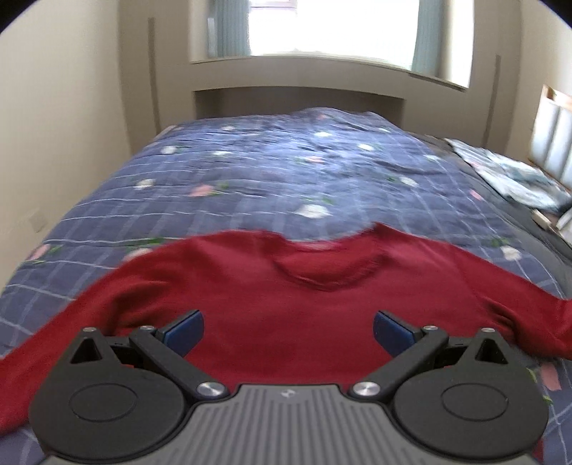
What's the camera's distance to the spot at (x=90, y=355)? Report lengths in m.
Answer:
0.072
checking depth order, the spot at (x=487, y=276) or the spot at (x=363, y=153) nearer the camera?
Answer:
spot at (x=487, y=276)
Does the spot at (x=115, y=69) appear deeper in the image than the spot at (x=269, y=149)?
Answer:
Yes
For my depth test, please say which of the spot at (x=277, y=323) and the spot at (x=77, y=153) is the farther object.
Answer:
spot at (x=77, y=153)
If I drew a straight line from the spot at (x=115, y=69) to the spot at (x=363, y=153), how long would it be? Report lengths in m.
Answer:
1.706
